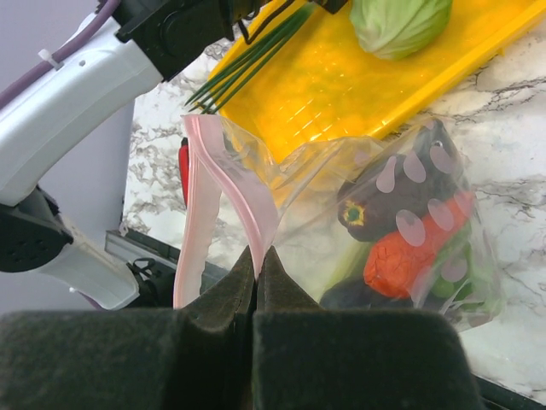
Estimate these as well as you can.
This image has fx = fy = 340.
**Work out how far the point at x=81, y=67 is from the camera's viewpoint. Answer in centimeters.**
Roughly 26.1 centimeters

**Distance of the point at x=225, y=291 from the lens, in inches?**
Roughly 3.6 inches

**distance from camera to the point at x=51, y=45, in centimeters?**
Roughly 66.0 centimeters

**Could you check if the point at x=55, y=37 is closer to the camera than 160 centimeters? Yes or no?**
Yes

